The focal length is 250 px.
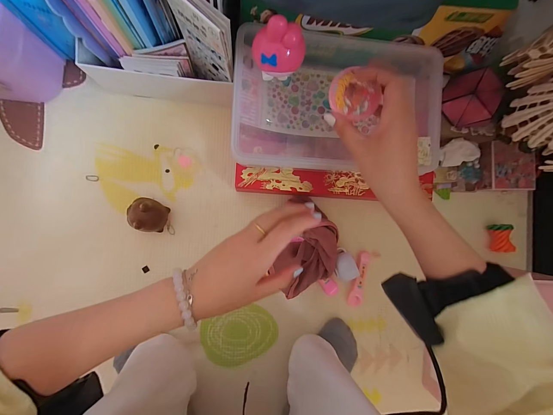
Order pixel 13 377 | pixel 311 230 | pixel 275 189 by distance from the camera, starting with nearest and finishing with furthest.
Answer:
1. pixel 13 377
2. pixel 275 189
3. pixel 311 230

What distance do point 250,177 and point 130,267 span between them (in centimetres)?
25.3

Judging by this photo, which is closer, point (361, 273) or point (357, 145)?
point (357, 145)

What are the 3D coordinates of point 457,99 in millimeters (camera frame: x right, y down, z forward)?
(296, -176, 408)

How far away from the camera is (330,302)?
18.29 inches

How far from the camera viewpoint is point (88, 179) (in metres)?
0.412

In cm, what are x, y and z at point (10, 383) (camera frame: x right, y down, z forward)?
(-18.2, 12.1, 17.1)

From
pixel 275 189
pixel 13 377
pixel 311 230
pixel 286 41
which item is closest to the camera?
pixel 13 377

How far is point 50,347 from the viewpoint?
0.186 m

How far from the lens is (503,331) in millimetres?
201

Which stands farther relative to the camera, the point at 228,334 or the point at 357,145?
the point at 228,334

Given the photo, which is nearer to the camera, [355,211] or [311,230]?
[311,230]

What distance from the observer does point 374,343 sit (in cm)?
47.9

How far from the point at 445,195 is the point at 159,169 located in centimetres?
53.4

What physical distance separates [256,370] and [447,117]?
0.552 m

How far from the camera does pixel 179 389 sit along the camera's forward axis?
33.0 cm

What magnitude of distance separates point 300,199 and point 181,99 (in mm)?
264

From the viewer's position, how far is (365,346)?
0.477m

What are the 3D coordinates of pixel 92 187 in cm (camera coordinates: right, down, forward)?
(-30.2, -3.3, 41.1)

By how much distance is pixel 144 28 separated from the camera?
0.314 meters

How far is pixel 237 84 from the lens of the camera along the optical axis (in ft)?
1.014

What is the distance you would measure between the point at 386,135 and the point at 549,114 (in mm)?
216

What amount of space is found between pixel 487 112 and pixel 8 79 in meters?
0.695
